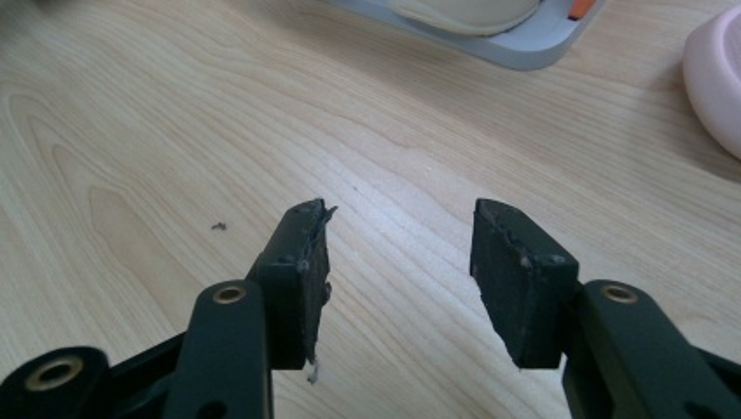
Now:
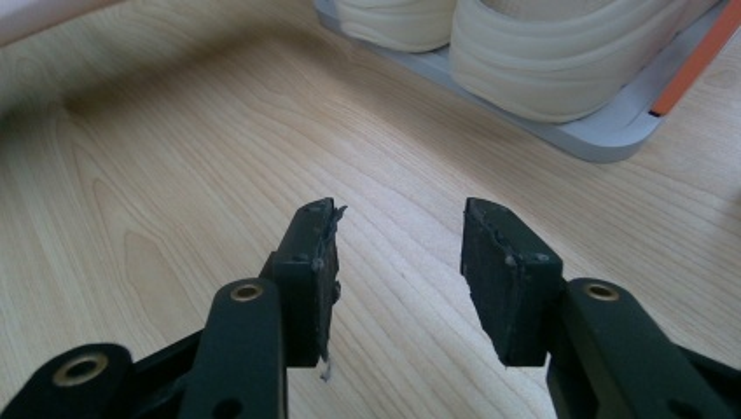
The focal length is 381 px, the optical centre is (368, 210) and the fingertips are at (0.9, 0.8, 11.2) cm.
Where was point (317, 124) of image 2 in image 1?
[268, 70]
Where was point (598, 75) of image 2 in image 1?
out of view
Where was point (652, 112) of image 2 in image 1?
[571, 17]
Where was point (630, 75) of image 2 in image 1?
out of view
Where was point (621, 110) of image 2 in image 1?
[543, 19]
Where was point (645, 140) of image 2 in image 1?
[568, 43]
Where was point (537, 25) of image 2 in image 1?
out of view
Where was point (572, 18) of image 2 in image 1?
out of view
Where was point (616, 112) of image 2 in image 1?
[539, 22]
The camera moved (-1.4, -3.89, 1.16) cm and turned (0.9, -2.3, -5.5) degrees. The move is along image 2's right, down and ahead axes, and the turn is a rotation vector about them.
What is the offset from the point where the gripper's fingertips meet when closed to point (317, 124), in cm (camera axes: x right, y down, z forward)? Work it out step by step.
In image 1: (268, 70)
Lens distortion: small
Without the rotation = (268, 70) rotated by (-0.9, 2.3, 5.5) degrees = (298, 70)
Parallax in y = 70 - 124 = -54 px
Pixels from centre = 70 - 210 = -140 px
Depth = (focal length * move down - pixels from centre * move ahead) / parallax = (381 * (-3.89) - (-140) * 1.16) / (-54) = (-1482.09 - (-162.4)) / (-54) = -1319.69 / (-54) = 24.4 cm
Right of the camera = (x - centre x) * depth / focal length = (317 - 368) * 24.4 / 381 = -3.3 cm
Down from the camera = (y - centre y) * depth / focal length = (124 - 210) * 24.4 / 381 = -5.5 cm
Offset = (right, down, depth) - fingertips = (-3.3, -5.5, 24.4) - (0.9, 0.8, 11.2) = (-4.2, -6.3, 13.2) cm
Would the fingertips close on that exact spot? no
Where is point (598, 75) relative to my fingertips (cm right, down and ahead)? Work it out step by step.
In image 1: out of view, so can't triangulate
Estimated depth: about 16.1 cm
Right of the camera = (x - centre x) * depth / focal length = (598 - 368) * 16.1 / 381 = 9.7 cm
Down from the camera = (y - centre y) * depth / focal length = (75 - 210) * 16.1 / 381 = -5.7 cm
Offset = (right, down, depth) - fingertips = (9.7, -5.7, 16.1) - (0.9, 0.8, 11.2) = (8.8, -6.5, 4.9) cm
Would the fingertips close on that exact spot? no
